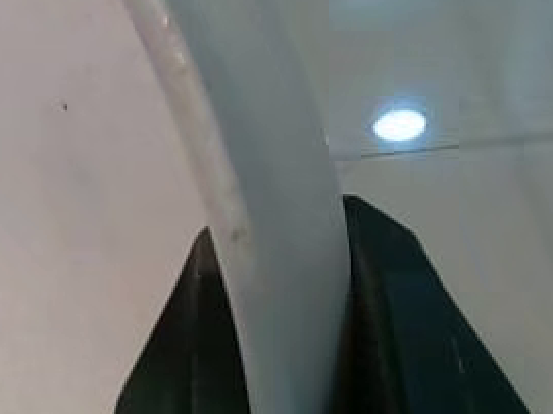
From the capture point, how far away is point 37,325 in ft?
0.511

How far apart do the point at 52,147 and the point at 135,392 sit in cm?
7.7

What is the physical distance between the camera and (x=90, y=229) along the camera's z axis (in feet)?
0.467

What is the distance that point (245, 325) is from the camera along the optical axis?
65 mm

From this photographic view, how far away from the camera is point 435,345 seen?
0.076 m

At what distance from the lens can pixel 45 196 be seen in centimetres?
14.7

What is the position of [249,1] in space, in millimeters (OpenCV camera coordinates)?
(-3, -20, 77)

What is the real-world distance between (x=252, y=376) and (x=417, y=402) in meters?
0.014

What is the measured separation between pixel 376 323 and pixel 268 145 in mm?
20

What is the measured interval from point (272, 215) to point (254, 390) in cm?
1.4

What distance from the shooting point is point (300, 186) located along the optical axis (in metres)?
0.075

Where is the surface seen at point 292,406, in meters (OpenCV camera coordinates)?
(0.001, 0.016, 0.068)

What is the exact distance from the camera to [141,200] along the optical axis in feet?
0.427

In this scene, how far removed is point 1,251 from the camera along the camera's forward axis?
156 mm

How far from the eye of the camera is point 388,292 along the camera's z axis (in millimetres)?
80

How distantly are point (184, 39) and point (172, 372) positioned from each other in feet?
0.101

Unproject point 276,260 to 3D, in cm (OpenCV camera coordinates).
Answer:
(0.0, 0.4, 6.6)
